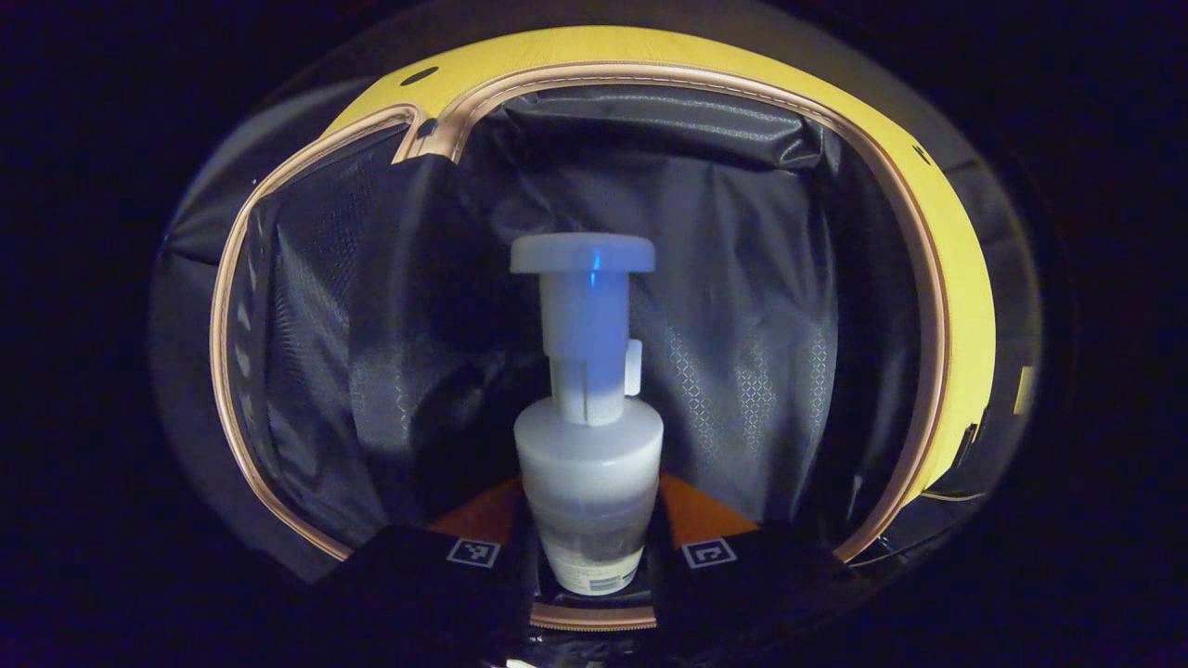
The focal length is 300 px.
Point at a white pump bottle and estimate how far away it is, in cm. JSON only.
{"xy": [587, 436], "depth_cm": 7.5}
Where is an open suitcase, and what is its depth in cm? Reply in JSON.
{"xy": [742, 307], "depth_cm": 12.2}
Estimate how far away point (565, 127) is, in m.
0.108
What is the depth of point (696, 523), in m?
0.075
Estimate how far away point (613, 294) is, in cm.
7.0
